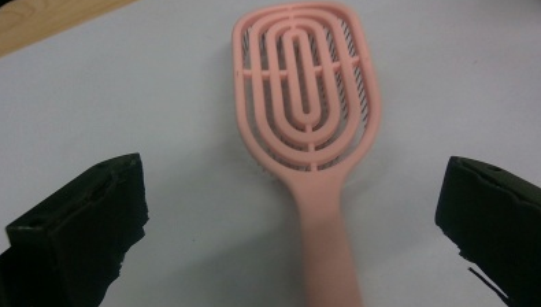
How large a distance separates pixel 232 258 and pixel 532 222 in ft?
0.426

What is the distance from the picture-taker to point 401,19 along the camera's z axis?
0.206 meters

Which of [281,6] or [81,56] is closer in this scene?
[281,6]

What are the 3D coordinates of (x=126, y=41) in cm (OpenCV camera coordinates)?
(-11.0, -8.6, 22.5)

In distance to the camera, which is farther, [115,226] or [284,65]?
[284,65]

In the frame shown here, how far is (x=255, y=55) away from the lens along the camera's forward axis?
162mm

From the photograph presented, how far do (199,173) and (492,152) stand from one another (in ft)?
0.549

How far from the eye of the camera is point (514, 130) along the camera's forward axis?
0.558ft

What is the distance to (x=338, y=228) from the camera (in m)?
0.138

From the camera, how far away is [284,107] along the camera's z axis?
15.8 cm

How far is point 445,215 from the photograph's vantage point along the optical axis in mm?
85

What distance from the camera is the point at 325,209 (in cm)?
14.1

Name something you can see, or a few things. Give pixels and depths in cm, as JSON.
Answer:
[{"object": "pink hairbrush", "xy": [308, 114], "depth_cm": 15.3}]

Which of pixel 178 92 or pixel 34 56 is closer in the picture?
pixel 178 92

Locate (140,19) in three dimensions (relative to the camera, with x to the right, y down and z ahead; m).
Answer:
(-0.103, -0.106, 0.232)

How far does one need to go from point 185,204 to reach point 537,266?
15.3 cm

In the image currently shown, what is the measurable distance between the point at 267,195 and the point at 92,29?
198 mm

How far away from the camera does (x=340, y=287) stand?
0.125m
